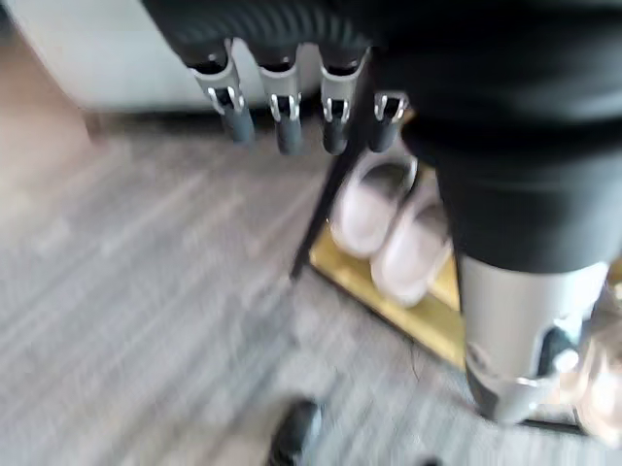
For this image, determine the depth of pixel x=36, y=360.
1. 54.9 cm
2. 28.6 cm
1

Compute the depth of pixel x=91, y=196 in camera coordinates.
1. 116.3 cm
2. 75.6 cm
2

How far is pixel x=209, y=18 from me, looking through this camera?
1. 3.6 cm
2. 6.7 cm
2

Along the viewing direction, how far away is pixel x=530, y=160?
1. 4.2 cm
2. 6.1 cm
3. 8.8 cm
2

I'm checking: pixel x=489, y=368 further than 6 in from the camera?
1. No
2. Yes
1

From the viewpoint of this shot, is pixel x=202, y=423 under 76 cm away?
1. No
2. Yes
2

